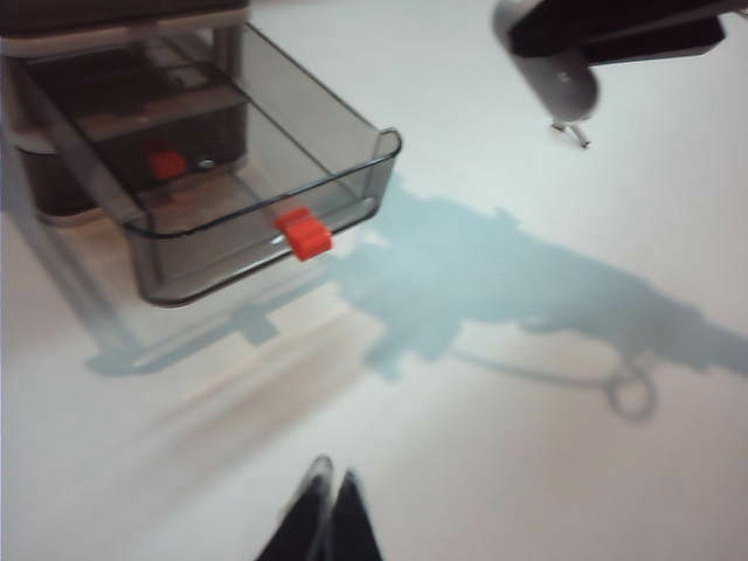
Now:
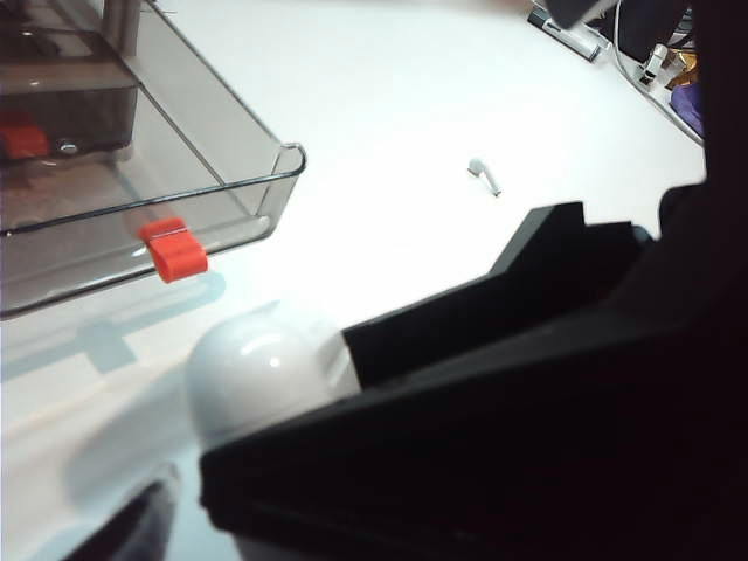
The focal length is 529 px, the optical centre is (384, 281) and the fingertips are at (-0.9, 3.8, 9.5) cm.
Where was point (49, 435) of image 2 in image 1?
[223, 397]
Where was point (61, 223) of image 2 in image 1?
[224, 221]
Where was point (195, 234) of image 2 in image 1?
[318, 219]
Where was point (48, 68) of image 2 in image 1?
[176, 100]
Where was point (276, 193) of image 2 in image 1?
[378, 175]
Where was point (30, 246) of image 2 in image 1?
[195, 244]
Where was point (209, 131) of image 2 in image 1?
[314, 130]
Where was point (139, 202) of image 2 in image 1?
[274, 197]
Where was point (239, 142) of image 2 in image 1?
[340, 135]
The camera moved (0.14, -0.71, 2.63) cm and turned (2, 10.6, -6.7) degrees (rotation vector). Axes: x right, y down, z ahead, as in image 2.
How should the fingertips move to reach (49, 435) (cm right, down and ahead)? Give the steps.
Match in image 1: (223, 397)
Lens distortion: small
Without the rotation = (223, 397) rotated by (-2, -10.6, 6.7) degrees = (91, 399)
Disparity in x = 91 - 49 = 42 px
Pixels from centre = 91 - 384 = -293 px
Depth = (focal length * move right - pixels from centre * move ahead) / disparity = (529 * 0.14 - (-293) * 2.63) / 42 = (74.06 - (-770.59)) / 42 = 844.65 / 42 = 20.1 cm
Right of the camera = (x - centre x) * depth / focal length = (49 - 384) * 20.1 / 529 = -12.7 cm
Down from the camera = (y - centre y) * depth / focal length = (435 - 281) * 20.1 / 529 = 5.9 cm
Offset = (right, down, depth) - fingertips = (-12.7, 5.9, 20.1) - (-0.9, 3.8, 9.5) = (-11.8, 2.1, 10.6) cm
Would the fingertips close on that exact spot? no
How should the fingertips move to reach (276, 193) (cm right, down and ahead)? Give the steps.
Match in image 1: (378, 175)
Lens distortion: small
Without the rotation = (378, 175) rotated by (-2, -10.6, 6.7) degrees = (291, 187)
Disparity in x = 291 - 276 = 15 px
Pixels from centre = 291 - 384 = -93 px
Depth = (focal length * move right - pixels from centre * move ahead) / disparity = (529 * 0.14 - (-93) * 2.63) / 15 = (74.06 - (-244.59)) / 15 = 318.65 / 15 = 21.2 cm
Right of the camera = (x - centre x) * depth / focal length = (276 - 384) * 21.2 / 529 = -4.3 cm
Down from the camera = (y - centre y) * depth / focal length = (193 - 281) * 21.2 / 529 = -3.5 cm
Offset = (right, down, depth) - fingertips = (-4.3, -3.5, 21.2) - (-0.9, 3.8, 9.5) = (-3.4, -7.3, 11.7) cm
Would the fingertips close on that exact spot? no
